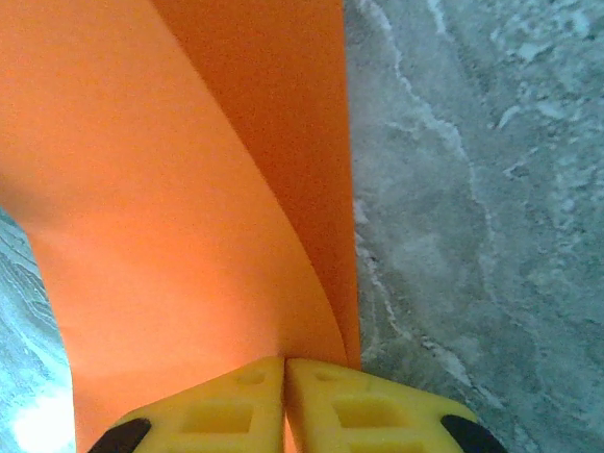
Camera distance of point x=429, y=378? -> approx. 6.5 centimeters
What's the distance to point x=89, y=16 from the camera position? -> approx. 6.4 centimeters
Give me the depth of point x=39, y=156. -> approx. 8.6 centimeters
Give me the direct distance from point x=429, y=378 to point x=143, y=125. -> approx. 6.3 centimeters
